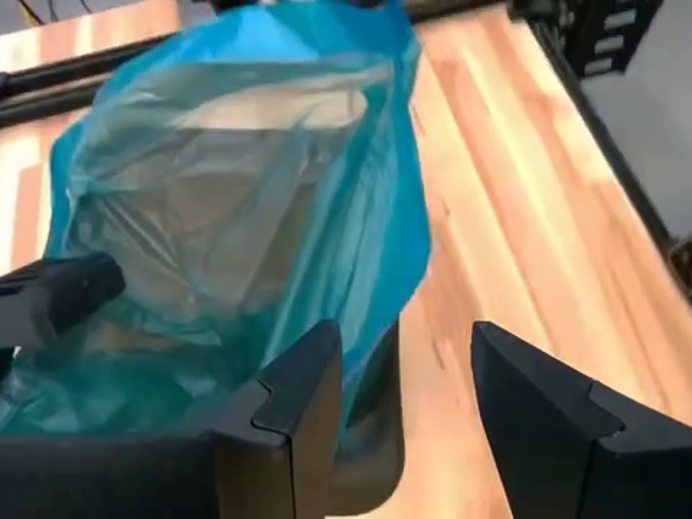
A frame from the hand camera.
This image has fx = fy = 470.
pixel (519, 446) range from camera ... 7.9 centimeters
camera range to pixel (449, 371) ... 43.0 centimeters
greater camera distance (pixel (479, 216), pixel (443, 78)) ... Pixel (443, 78)
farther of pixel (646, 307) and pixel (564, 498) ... Pixel (646, 307)
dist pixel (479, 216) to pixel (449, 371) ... 17.0 centimeters
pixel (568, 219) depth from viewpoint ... 47.8 centimeters
